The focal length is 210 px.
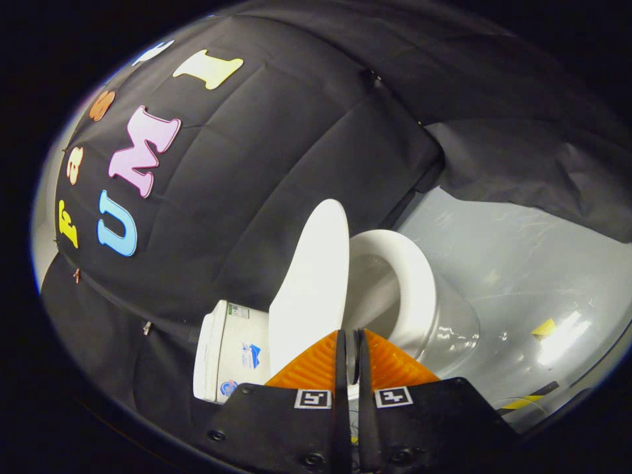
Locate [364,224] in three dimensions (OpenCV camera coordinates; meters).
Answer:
(0.237, -0.069, 1.027)

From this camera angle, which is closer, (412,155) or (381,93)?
(381,93)

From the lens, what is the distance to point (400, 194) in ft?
3.186

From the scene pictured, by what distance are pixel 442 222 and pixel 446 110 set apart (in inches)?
23.41

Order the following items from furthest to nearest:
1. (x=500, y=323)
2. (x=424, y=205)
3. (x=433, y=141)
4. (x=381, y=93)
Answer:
(x=424, y=205) → (x=433, y=141) → (x=381, y=93) → (x=500, y=323)

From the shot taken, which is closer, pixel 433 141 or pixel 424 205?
pixel 433 141

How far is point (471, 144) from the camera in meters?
0.622

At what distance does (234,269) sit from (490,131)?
130.2cm

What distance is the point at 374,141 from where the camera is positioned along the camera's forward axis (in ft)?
2.577

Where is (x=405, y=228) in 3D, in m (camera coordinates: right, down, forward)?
(0.470, -0.052, 1.056)

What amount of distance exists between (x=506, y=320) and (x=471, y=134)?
809mm

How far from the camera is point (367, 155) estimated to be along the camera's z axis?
0.817m

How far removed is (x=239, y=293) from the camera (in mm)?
1088

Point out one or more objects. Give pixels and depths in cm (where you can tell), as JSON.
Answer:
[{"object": "black cloth wall", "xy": [264, 164], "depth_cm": 75.1}, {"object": "grey floor", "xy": [515, 263], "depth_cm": 47.7}, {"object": "seat", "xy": [413, 290]}, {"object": "open bowl", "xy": [376, 296]}, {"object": "tank", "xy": [228, 351], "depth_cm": 44.1}, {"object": "lid", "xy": [311, 290]}]

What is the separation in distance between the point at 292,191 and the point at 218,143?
0.382 m

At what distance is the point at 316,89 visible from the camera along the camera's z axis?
0.609 meters

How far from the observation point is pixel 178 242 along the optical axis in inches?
32.62

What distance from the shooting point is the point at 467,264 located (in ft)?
2.155
